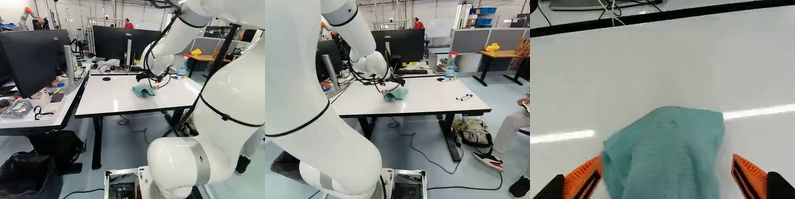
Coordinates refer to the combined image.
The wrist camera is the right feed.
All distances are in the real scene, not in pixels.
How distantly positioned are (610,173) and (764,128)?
28.7 cm

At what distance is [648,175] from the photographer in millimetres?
211

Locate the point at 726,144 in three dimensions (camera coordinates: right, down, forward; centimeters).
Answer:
(11.5, 8.1, 28.2)

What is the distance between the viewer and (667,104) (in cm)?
32.9

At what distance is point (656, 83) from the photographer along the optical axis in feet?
1.170

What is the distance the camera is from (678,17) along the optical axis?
46.9 cm

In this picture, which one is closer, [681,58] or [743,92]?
[743,92]

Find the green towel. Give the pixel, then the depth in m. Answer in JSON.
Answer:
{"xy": [664, 165], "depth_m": 0.220}

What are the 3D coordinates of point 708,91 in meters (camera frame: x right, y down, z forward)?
(0.094, -0.016, 0.341)

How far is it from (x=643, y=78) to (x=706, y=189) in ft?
0.825

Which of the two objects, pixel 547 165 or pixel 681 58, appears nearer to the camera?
pixel 547 165

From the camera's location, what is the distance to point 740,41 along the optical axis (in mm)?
409

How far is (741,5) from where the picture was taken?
484 millimetres

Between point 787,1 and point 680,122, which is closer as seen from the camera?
point 680,122

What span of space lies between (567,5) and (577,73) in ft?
0.747

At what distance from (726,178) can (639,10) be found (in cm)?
46.1

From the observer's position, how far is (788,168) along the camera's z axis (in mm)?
255

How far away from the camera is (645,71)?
14.73 inches
